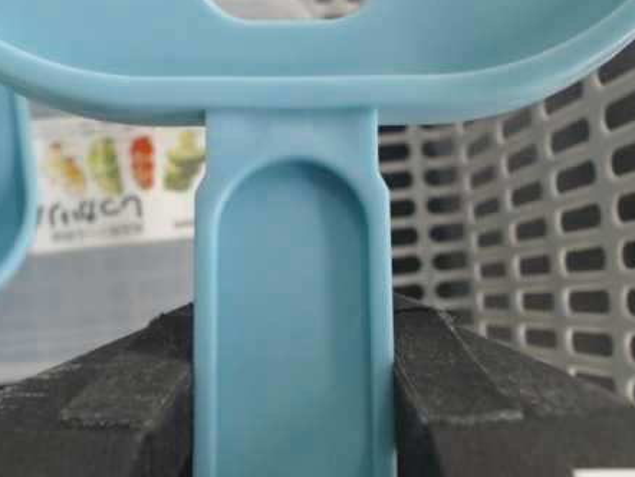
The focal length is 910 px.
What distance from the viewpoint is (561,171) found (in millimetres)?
377

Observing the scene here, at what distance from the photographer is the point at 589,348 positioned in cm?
36.5

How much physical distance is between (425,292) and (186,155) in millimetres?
149

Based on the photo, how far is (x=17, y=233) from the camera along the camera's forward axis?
346 millimetres

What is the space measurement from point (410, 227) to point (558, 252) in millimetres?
111

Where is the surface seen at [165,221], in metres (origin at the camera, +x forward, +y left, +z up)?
(0.362, 0.060, 0.007)

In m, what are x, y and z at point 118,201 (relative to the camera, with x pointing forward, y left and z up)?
(0.360, 0.078, 0.014)

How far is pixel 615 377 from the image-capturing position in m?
0.328

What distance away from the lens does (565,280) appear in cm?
35.8

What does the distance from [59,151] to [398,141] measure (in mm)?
177

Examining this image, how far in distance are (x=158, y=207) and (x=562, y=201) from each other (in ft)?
0.520

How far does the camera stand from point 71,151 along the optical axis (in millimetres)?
357

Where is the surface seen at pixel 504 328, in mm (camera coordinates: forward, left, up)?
(414, -85, -41)

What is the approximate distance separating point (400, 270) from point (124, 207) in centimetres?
15.8

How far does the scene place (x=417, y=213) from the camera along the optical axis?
45.6 centimetres

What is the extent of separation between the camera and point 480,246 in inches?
17.18

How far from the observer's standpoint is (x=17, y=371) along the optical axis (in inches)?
14.53
